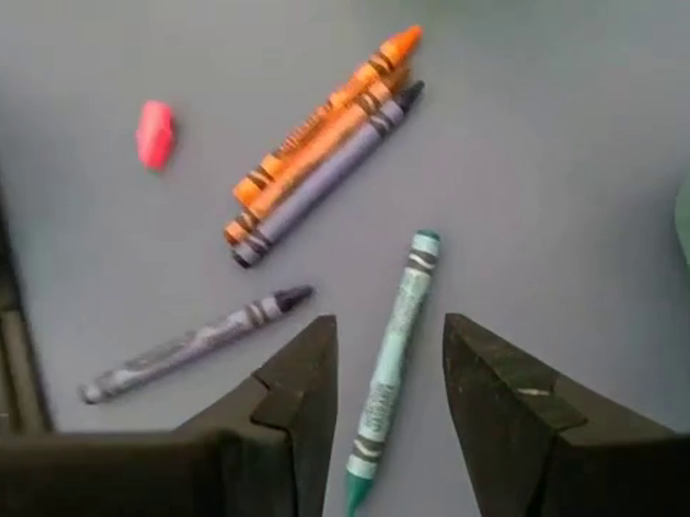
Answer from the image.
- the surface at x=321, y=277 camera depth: 164 millimeters
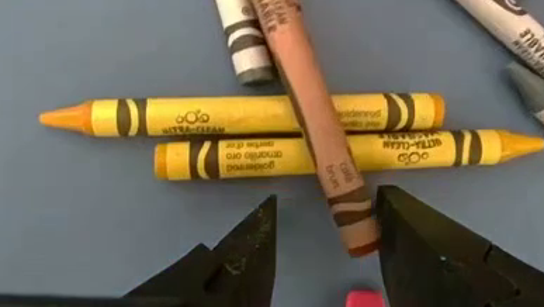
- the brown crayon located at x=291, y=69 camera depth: 95 millimeters
